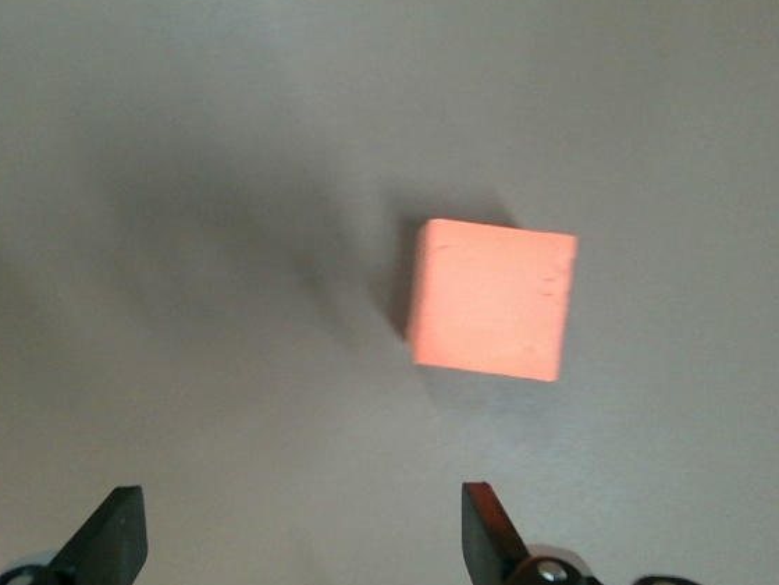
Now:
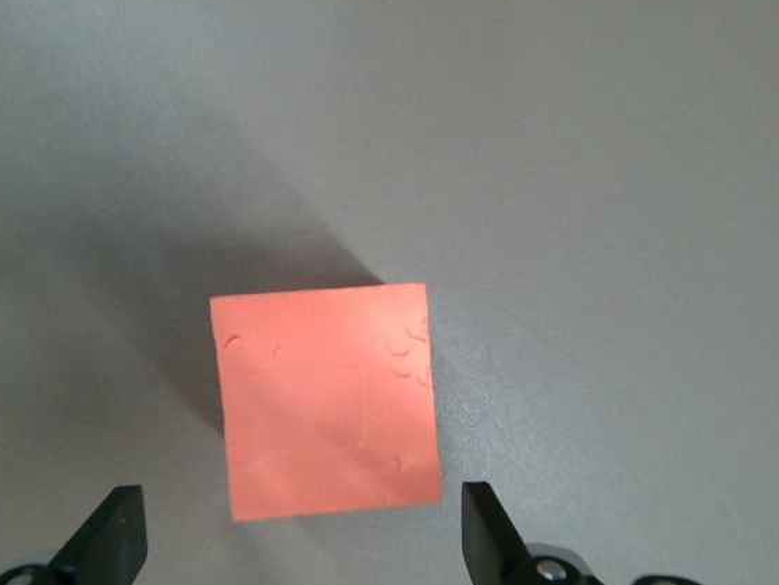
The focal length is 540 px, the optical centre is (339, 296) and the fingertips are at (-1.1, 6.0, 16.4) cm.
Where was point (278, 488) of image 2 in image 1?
[450, 347]
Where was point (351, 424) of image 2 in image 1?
[505, 318]
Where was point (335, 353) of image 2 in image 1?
[505, 270]
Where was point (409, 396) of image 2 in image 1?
[546, 308]
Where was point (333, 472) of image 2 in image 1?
[487, 346]
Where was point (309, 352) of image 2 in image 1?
[489, 266]
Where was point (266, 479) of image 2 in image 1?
[443, 340]
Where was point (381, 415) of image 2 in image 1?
[526, 317]
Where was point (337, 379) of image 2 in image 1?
[502, 287]
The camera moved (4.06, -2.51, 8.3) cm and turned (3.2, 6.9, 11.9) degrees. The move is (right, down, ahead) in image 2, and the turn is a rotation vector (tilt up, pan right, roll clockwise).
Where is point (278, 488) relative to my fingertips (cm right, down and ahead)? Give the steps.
Same point in image 1: (450, 347)
Lens distortion: small
Corrected for the turn = (450, 347) rotated by (-3.2, -6.9, -11.9) degrees = (395, 359)
Disparity in y = 359 - 488 = -129 px
Pixels from centre = 359 - 296 = 63 px
Depth = (focal length · move down - pixels from centre · move ahead) / disparity = (540 · (-2.51) - 63 · 8.3) / (-129) = (-1355.4 - 522.9) / (-129) = -1878.3 / (-129) = 14.6 cm
Right of the camera = (x - centre x) · depth / focal length = (278 - 339) · 14.6 / 540 = -1.6 cm
Down from the camera = (y - centre y) · depth / focal length = (488 - 296) · 14.6 / 540 = 5.2 cm
From the fingertips = (right, down, depth) - fingertips = (-1.6, 5.2, 14.6) - (-1.1, 6.0, 16.4) = (-0.5, -0.8, -1.8) cm
Is that point where the fingertips would close? yes
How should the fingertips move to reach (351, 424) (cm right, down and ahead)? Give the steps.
Same point in image 1: (505, 318)
Lens distortion: small
Corrected for the turn = (505, 318) rotated by (-3.2, -6.9, -11.9) degrees = (441, 320)
Disparity in y = 320 - 424 = -104 px
Pixels from centre = 320 - 296 = 24 px
Depth = (focal length · move down - pixels from centre · move ahead) / disparity = (540 · (-2.51) - 24 · 8.3) / (-104) = (-1355.4 - 199.2) / (-104) = -1554.6 / (-104) = 14.9 cm
Right of the camera = (x - centre x) · depth / focal length = (351 - 339) · 14.9 / 540 = 0.3 cm
Down from the camera = (y - centre y) · depth / focal length = (424 - 296) · 14.9 / 540 = 3.5 cm
From the fingertips = (right, down, depth) - fingertips = (0.3, 3.5, 14.9) - (-1.1, 6.0, 16.4) = (1.4, -2.5, -1.5) cm
Is that point where the fingertips would close? no
